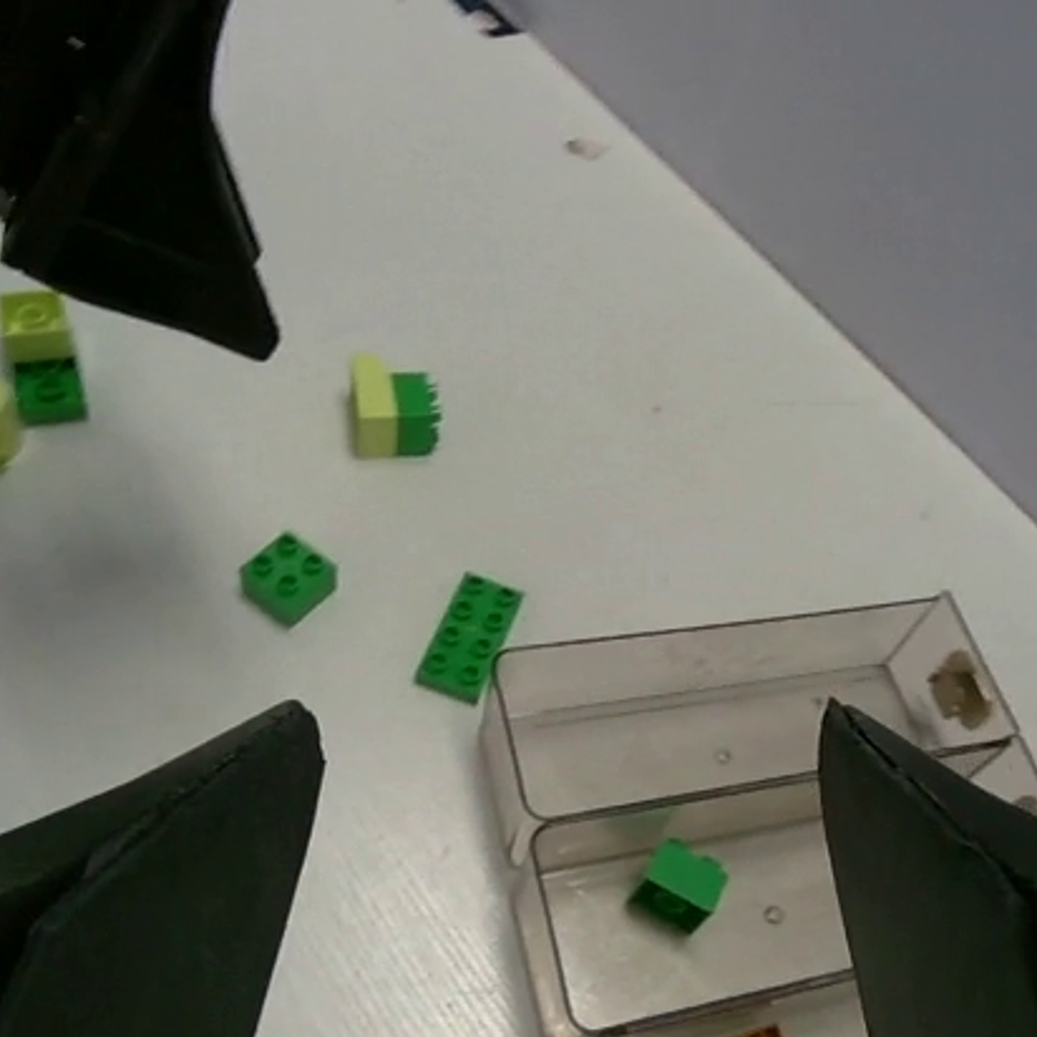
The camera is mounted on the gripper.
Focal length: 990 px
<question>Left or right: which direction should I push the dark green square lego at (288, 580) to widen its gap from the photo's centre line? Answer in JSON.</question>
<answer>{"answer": "left"}</answer>
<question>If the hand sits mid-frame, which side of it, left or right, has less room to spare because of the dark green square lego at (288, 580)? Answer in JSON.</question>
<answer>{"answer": "left"}</answer>
